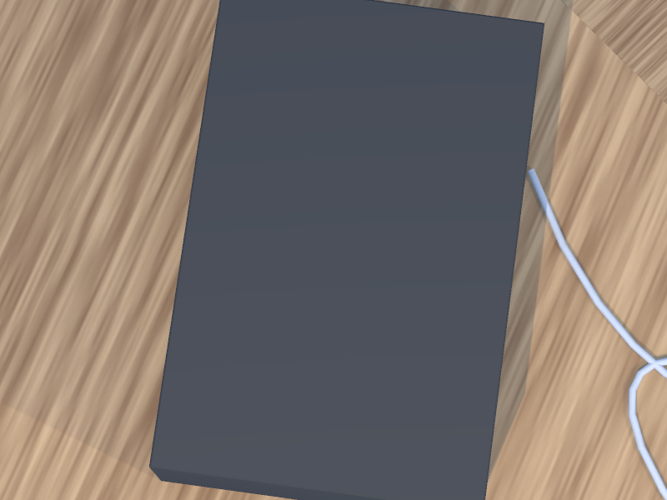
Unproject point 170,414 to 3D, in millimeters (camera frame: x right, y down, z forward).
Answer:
(-67, 68, 928)

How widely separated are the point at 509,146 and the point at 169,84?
17.4cm

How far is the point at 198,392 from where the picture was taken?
929 mm

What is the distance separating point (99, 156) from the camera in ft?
3.366

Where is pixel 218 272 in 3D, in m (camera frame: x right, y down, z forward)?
(-0.048, 0.010, 0.938)

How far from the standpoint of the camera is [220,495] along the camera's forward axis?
999 mm

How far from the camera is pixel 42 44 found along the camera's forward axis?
40.75 inches

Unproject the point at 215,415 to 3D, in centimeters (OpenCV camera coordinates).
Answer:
(-4.9, 6.8, 92.8)

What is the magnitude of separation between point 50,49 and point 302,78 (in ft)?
0.471

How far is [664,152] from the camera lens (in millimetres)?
1029

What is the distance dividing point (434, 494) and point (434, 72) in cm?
17.9

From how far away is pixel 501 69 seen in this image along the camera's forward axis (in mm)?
955

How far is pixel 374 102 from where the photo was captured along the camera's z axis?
37.48 inches

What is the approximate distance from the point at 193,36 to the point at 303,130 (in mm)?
112

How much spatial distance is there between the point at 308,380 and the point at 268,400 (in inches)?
0.72

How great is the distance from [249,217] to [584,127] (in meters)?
0.179

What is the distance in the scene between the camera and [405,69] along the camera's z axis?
3.132ft

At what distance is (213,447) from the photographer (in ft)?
3.036
